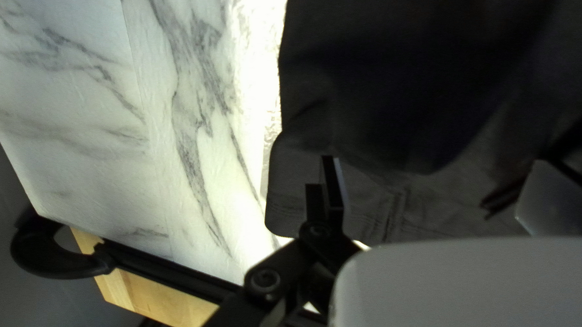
**Hey, which is nearer the camera, the spot at pixel (x=564, y=119) or the black clamp at (x=54, y=254)?**
spot at pixel (x=564, y=119)

**Okay, the shirt at (x=393, y=133) versus the spot at pixel (x=220, y=226): which one's closer to the camera?**
shirt at (x=393, y=133)

**Camera distance of the spot at pixel (x=148, y=283), in cm? Leave out the unit.**
37.6

**The spot at pixel (x=28, y=300) farther than the spot at pixel (x=149, y=246) by, in cm? Leave out the unit.**
6.0

